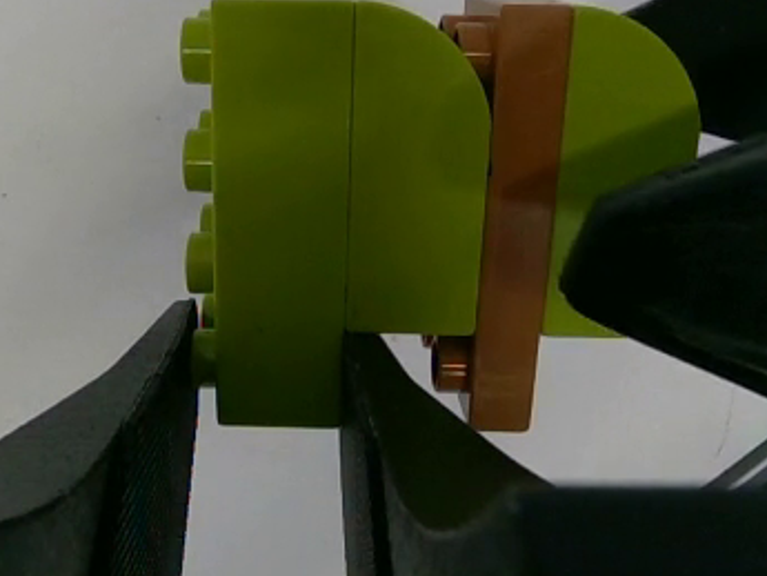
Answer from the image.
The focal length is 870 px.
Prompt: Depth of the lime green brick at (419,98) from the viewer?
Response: Roughly 11.5 centimeters

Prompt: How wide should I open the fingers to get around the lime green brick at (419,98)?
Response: Roughly 1.8 centimeters

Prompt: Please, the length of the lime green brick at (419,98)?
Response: Roughly 4.3 centimeters

